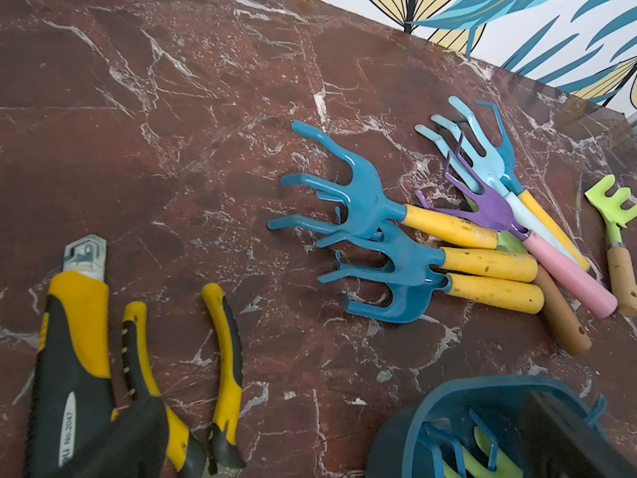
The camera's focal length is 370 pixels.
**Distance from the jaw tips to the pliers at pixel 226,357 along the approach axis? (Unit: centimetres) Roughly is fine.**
9 cm

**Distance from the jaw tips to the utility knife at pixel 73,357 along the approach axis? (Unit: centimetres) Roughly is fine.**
7 cm

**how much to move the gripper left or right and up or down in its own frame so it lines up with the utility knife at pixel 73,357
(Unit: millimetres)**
left 134 mm, then down 61 mm

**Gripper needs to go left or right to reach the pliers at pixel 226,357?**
left

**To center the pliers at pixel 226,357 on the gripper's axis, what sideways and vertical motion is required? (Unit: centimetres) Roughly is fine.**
left 7 cm, then down 9 cm

